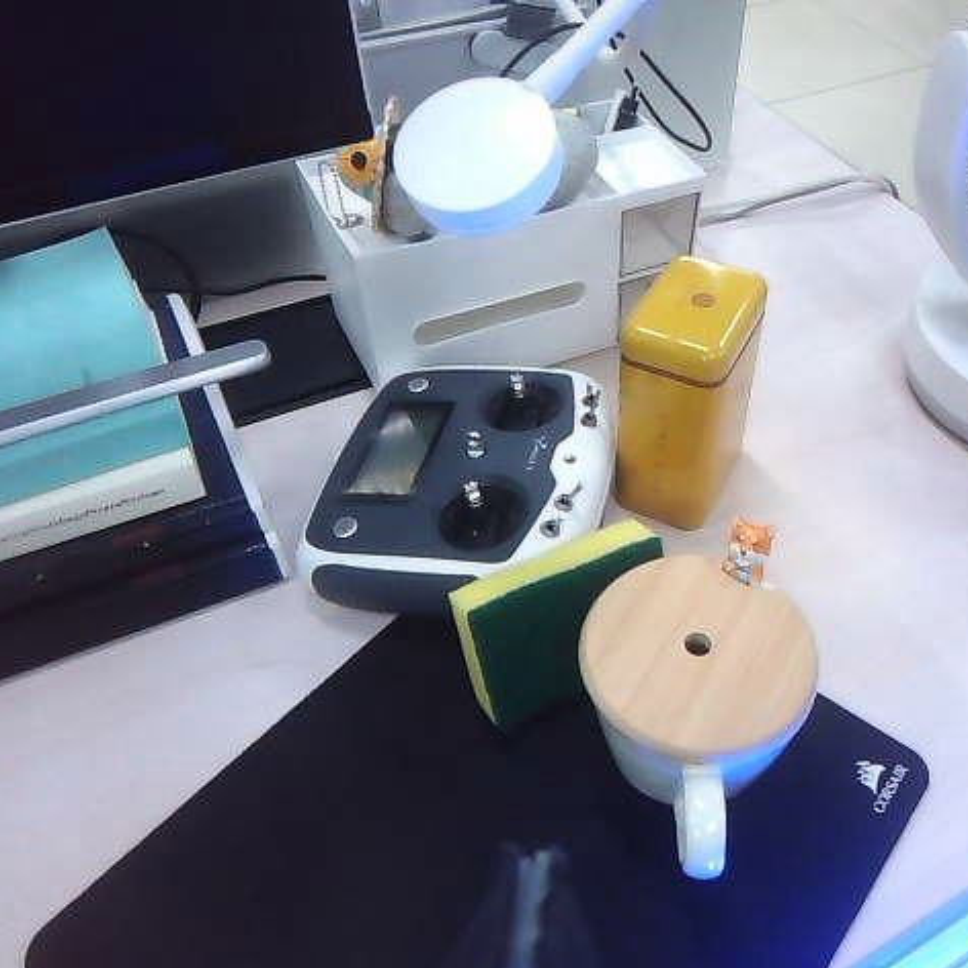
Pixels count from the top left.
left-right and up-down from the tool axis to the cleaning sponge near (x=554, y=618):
2.6 cm left and 18.8 cm down.
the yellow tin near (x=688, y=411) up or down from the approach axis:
Down.
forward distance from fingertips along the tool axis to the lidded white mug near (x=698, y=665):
24.9 cm.
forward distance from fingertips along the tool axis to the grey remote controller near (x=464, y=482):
38.1 cm.
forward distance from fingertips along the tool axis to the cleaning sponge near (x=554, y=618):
29.5 cm.
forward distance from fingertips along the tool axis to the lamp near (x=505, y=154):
31.9 cm.
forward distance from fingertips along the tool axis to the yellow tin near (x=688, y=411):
39.0 cm.
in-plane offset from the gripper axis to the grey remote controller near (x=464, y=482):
8.1 cm left and 16.1 cm down.
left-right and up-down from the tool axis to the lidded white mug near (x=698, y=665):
3.9 cm right and 17.8 cm down.
